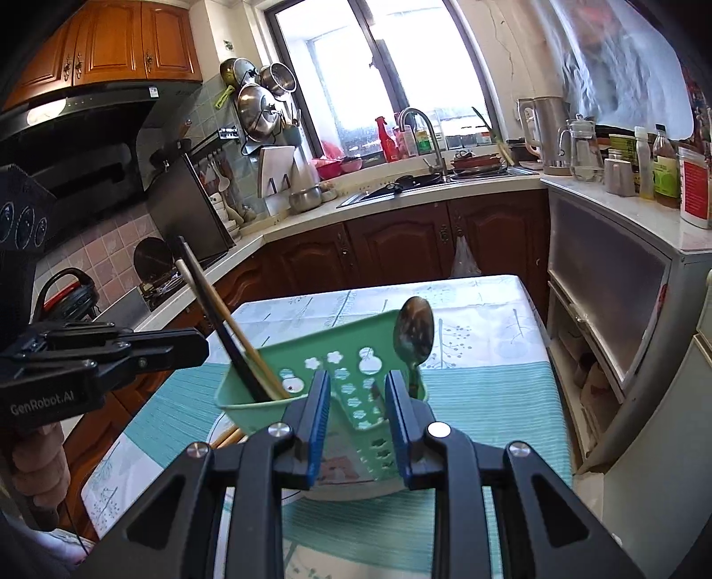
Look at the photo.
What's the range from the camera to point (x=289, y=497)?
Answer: approx. 21.4 centimetres
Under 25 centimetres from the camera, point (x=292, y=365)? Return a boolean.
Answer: true
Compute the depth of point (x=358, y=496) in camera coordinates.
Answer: approx. 19.4 centimetres
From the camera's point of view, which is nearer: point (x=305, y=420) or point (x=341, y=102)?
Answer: point (x=305, y=420)
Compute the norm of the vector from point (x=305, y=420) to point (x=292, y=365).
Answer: approx. 10.8 centimetres
